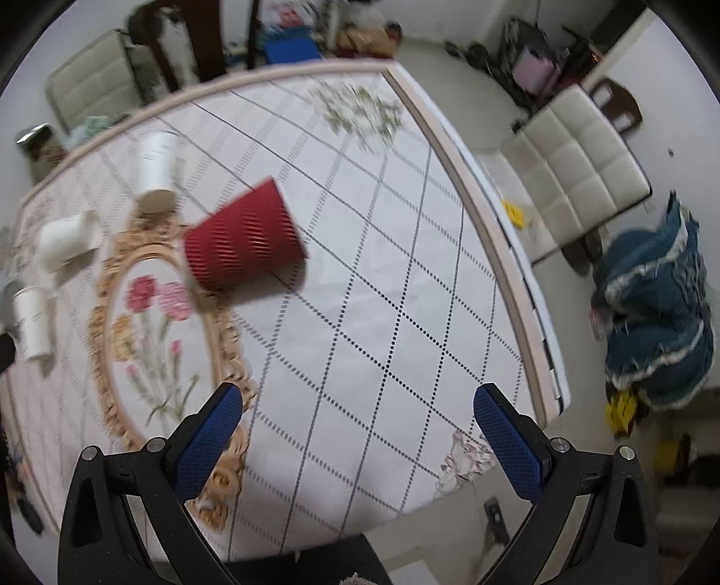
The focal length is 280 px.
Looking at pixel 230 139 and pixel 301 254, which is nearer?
pixel 301 254

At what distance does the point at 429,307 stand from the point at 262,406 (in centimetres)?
18.5

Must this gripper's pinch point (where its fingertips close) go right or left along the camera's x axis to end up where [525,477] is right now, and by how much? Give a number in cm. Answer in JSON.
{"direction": "right", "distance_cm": 5.0}

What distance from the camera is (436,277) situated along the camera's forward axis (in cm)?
27.5

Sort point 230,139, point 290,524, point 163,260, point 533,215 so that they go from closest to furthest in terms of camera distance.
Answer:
point 290,524
point 163,260
point 230,139
point 533,215

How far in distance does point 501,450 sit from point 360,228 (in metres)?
0.242

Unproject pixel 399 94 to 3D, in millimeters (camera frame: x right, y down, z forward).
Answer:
(63, -321, 332)

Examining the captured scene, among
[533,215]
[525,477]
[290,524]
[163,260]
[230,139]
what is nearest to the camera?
[525,477]

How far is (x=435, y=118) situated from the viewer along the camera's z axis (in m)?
0.327

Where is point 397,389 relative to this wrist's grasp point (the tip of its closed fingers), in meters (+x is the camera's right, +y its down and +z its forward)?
(0.035, 0.042, 0.121)

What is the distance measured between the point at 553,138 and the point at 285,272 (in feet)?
2.951

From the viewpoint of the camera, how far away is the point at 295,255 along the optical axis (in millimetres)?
226

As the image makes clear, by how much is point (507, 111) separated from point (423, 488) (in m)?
2.132

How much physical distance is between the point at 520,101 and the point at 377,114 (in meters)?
2.057

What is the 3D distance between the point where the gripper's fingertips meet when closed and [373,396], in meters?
0.127

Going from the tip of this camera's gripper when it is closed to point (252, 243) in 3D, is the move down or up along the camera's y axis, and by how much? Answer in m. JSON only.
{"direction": "up", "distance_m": 0.084}

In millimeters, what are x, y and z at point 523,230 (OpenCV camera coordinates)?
(459, -210, 659)

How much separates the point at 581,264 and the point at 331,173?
153.8 cm

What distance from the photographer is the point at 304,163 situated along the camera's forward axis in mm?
288

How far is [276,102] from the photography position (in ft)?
1.007

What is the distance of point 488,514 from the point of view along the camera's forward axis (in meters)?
0.838

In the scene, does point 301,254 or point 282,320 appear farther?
point 282,320

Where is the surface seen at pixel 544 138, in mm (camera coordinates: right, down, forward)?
(596, -534, 622)

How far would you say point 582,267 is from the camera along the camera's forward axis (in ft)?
3.805

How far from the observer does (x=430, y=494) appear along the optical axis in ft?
0.756

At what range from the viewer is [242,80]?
0.313 m

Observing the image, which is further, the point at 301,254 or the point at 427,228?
the point at 427,228
